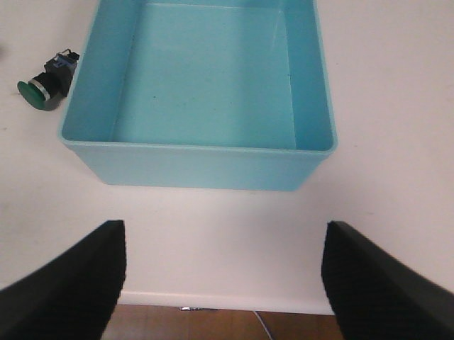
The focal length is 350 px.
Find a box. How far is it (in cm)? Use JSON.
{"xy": [196, 93], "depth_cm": 44.3}
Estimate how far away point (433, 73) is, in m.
0.486
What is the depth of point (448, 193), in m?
0.401
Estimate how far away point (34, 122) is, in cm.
41.7
